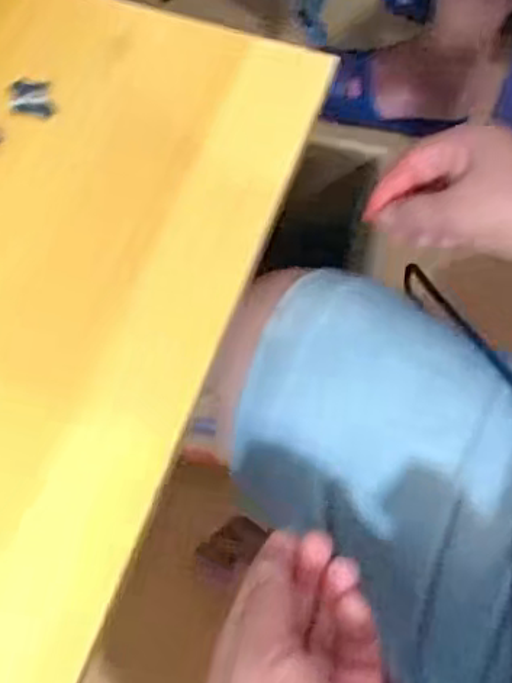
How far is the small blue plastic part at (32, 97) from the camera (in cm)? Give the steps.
Edge pixels: (9, 104), (55, 104)
Real size ≈ 2.3 cm
Apparent size = 55 − 9 = 46 px
Focal length ≈ 810 px
Distance = focal length × real size ÷ apparent size = 810 × 2.3 ÷ 46 = 40.5 cm
